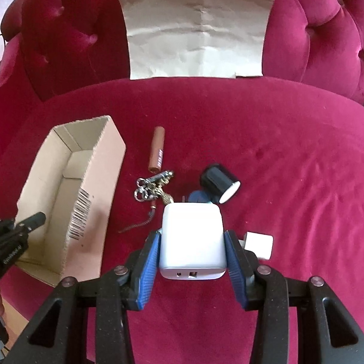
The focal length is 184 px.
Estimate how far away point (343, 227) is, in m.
0.197
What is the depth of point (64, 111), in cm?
34.2
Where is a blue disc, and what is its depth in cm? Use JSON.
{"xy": [198, 197], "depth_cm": 22.5}
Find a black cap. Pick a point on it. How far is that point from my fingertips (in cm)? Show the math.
Where the fingertips would meet: pixel (195, 238), depth ≈ 12.9 cm
Black cap: pixel (219, 184), depth ≈ 20.0 cm
Forward = object depth - fingertip depth = 20.0 - 12.9 = 7.1 cm
Right of the fingertips ≈ 2.7 cm
Down from the fingertips ≈ -4.1 cm
Straight-line distance = sqrt(forward^2 + right^2 + down^2) = sqrt(7.1^2 + 2.7^2 + (-4.1)^2) = 8.6 cm
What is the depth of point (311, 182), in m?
0.228
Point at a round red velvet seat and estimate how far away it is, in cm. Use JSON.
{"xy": [301, 174], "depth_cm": 23.3}
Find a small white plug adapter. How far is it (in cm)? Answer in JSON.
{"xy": [259, 243], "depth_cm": 17.7}
